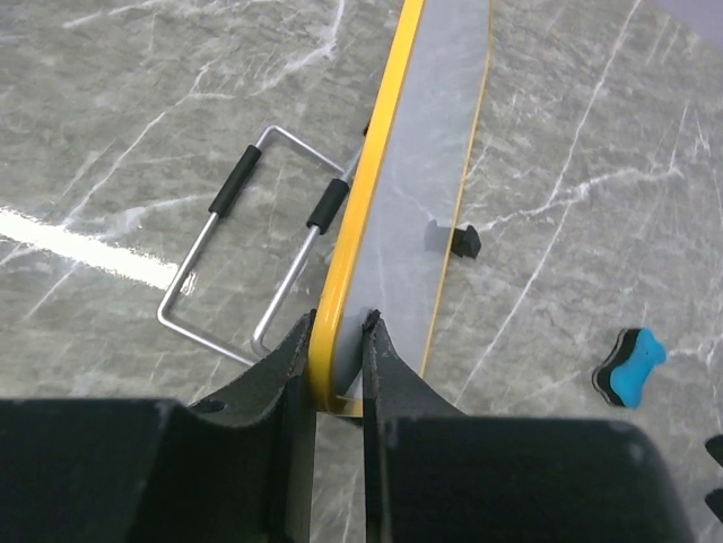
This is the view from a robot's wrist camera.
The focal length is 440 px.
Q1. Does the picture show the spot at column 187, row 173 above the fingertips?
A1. yep

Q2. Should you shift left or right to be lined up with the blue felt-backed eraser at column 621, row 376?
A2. right

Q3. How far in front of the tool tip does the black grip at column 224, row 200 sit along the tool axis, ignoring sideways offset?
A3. 14 centimeters

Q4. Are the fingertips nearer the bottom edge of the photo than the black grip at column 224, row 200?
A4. yep

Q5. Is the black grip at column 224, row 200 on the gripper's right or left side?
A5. left

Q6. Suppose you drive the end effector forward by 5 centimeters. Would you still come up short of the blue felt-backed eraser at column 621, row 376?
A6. yep

